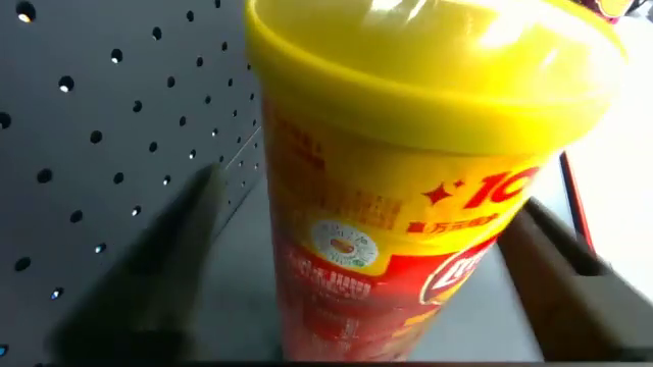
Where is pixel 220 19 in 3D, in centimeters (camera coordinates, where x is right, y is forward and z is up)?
(-6.7, 21.3, 10.8)

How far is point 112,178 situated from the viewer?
16.8cm

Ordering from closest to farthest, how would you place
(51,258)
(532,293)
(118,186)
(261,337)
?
1. (532,293)
2. (51,258)
3. (118,186)
4. (261,337)

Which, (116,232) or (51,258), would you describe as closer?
(51,258)

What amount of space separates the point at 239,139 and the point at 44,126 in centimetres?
15.8

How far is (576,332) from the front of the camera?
0.250ft

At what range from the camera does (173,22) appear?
17.7 cm

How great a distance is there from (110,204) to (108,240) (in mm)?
20

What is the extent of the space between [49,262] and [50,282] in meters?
0.010

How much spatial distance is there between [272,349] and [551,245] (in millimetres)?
184

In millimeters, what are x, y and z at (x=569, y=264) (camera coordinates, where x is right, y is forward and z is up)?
(61, 84, -19)

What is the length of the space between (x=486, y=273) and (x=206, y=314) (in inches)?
8.40

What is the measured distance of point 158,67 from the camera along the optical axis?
0.176 metres

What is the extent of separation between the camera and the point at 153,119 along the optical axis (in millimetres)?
183

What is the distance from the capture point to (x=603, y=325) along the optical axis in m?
0.070

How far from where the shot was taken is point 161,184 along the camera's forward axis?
202 mm

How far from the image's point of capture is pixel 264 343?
222 mm

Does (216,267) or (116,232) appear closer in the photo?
(116,232)

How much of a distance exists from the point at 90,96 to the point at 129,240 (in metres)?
0.082

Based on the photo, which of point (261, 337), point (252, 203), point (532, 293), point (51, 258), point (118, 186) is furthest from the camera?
point (252, 203)

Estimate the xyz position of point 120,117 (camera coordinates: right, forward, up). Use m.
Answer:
(-0.100, 0.163, 0.035)

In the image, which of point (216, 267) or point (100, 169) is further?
point (216, 267)

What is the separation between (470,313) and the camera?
24.2cm
